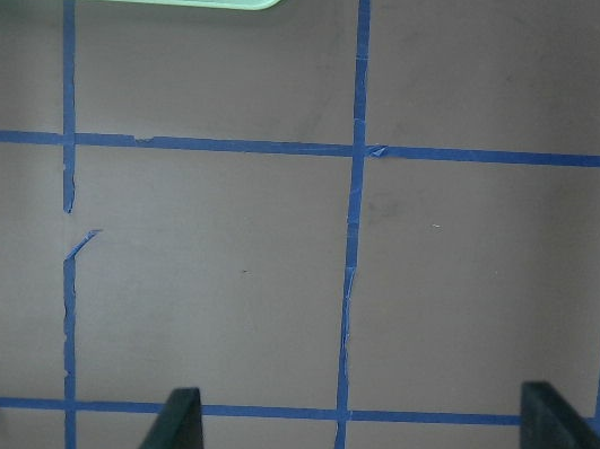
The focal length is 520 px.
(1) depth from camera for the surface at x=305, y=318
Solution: ~46.5 centimetres
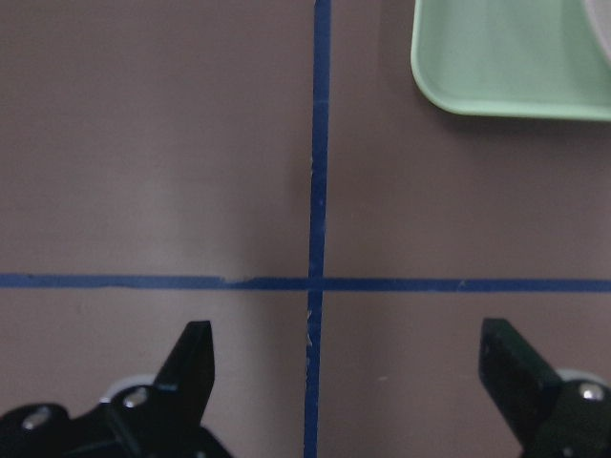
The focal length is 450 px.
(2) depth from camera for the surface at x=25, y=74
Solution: ~26.1 centimetres
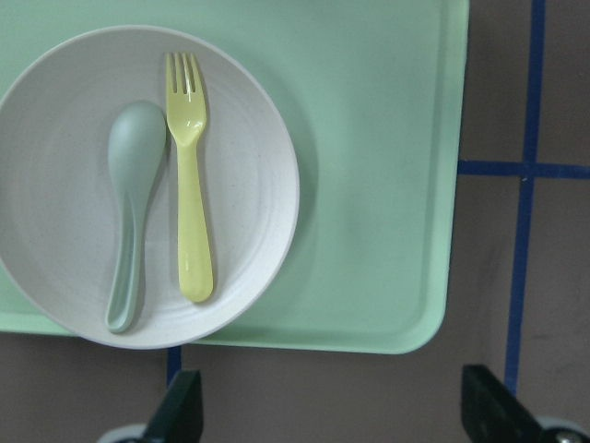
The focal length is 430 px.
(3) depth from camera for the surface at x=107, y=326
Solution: ~28.3 centimetres
